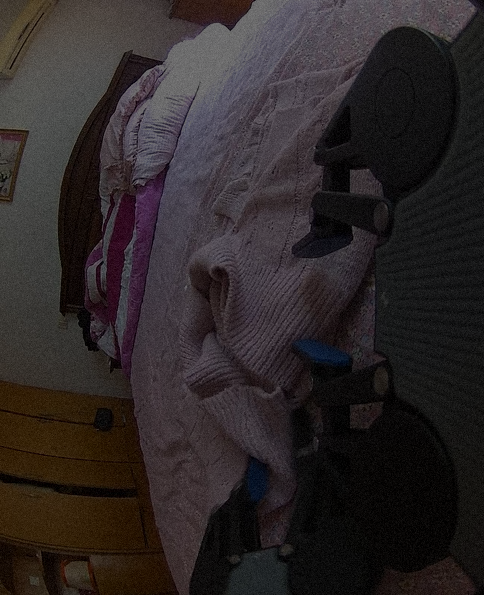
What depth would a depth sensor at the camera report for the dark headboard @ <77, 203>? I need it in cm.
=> 176.9cm.
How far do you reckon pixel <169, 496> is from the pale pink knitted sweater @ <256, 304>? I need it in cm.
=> 53.0cm.
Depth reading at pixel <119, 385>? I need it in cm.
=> 257.9cm.
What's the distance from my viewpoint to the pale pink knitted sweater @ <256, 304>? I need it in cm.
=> 20.5cm.
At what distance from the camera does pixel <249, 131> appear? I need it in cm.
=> 36.3cm.
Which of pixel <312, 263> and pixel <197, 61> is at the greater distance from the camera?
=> Pixel <197, 61>.
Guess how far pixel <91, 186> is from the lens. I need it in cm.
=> 175.7cm.
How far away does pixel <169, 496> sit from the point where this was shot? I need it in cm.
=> 48.1cm.
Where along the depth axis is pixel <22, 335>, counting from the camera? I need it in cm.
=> 201.0cm.
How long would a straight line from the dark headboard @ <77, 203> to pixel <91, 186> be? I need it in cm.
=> 16.7cm.
